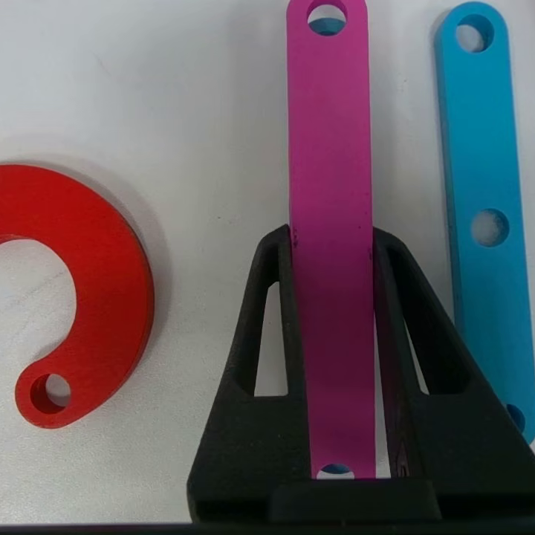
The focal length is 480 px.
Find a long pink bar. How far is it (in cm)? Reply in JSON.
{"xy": [329, 91], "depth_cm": 10.9}
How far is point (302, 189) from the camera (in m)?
0.111
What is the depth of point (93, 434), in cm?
12.7
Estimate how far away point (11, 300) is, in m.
0.127
